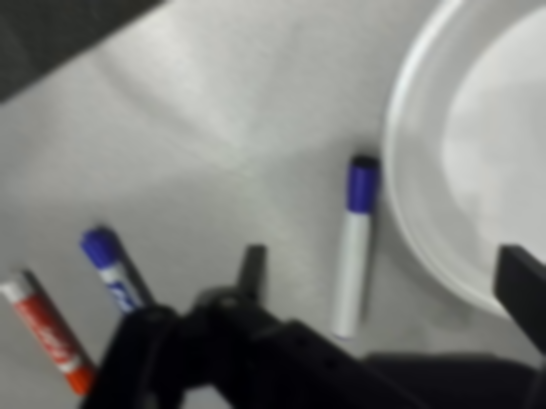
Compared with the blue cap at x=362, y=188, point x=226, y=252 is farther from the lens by 57 millimetres.
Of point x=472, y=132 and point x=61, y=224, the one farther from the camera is point x=61, y=224.
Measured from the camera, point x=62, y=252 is 336 millimetres away.
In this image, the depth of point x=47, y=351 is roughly 365 millimetres.
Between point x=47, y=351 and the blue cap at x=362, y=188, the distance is 297 millimetres.
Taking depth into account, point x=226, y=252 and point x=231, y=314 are 197 millimetres apart.
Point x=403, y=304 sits 296 millimetres from the camera.
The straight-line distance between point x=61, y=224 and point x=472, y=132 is 292 millimetres.
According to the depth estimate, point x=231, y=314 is 111 millimetres from the camera.
